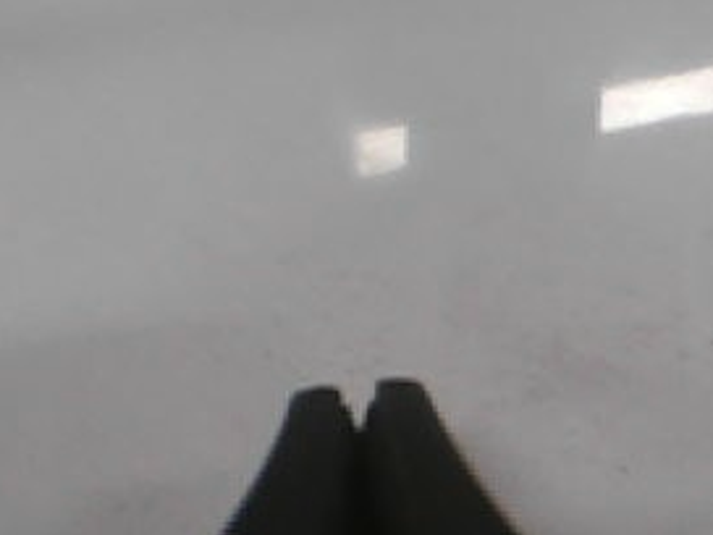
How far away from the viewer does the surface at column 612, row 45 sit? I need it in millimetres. Depth: 154 millimetres.
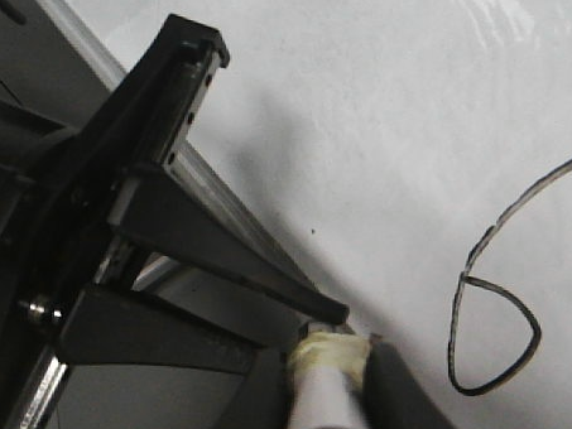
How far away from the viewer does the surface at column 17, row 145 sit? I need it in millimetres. Depth: 180 millimetres.
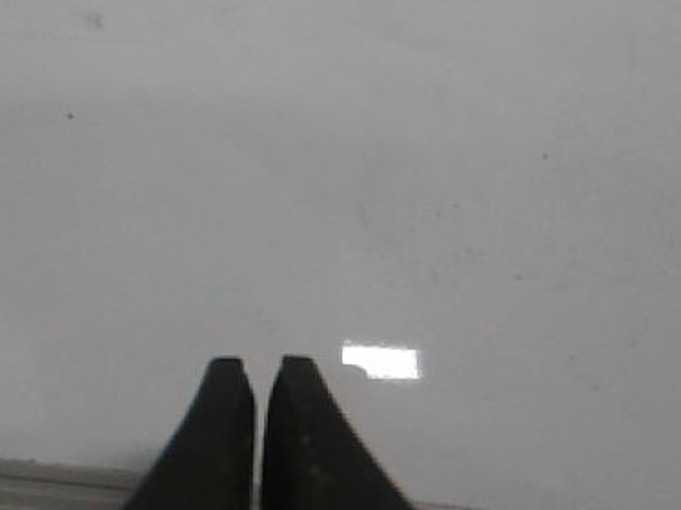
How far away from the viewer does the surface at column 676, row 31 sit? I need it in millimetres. Depth: 159 millimetres.
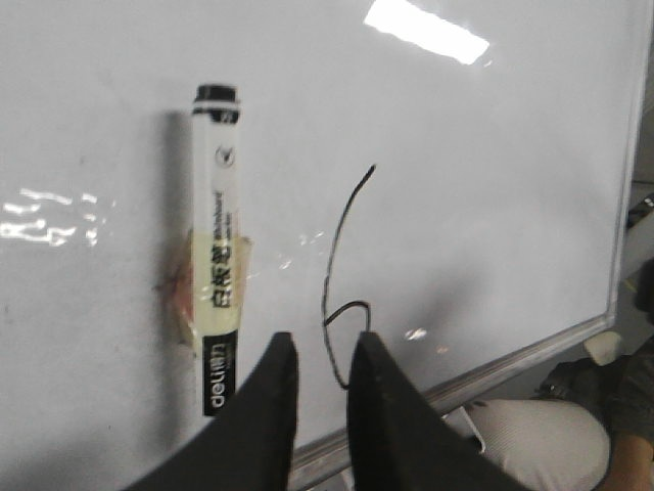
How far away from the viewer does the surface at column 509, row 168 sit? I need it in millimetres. Depth: 345 millimetres.
